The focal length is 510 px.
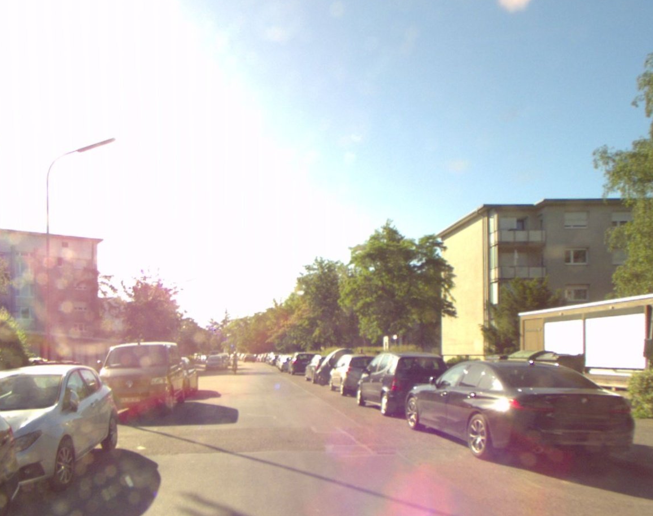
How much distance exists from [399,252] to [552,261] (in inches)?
424

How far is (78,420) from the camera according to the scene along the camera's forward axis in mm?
6081

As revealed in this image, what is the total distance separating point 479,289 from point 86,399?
127 feet

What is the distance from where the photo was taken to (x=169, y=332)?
51827 millimetres

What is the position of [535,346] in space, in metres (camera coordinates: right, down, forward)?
(9.34, 4.25, 25.00)

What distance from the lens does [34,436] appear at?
4.94 meters

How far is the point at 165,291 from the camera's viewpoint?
54040 millimetres

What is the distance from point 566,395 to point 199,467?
16.7ft

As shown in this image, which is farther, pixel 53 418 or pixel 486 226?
pixel 486 226

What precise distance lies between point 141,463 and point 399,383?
669 cm

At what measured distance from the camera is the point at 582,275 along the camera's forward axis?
40808mm

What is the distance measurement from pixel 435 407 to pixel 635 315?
13.5 metres

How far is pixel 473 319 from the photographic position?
43044 mm

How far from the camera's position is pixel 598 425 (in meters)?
6.82

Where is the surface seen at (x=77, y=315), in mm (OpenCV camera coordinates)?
(-31211, 6916, 60249)

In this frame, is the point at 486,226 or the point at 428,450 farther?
the point at 486,226

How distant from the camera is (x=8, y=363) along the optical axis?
13135 mm

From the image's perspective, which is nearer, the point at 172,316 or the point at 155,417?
the point at 155,417

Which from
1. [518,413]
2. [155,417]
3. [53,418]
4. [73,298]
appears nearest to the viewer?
[53,418]

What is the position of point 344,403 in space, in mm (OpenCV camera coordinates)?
(509, 4688, 16333)

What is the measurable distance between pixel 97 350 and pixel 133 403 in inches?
1183

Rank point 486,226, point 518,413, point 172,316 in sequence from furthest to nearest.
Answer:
point 172,316 → point 486,226 → point 518,413

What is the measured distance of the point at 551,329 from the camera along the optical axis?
2398 centimetres
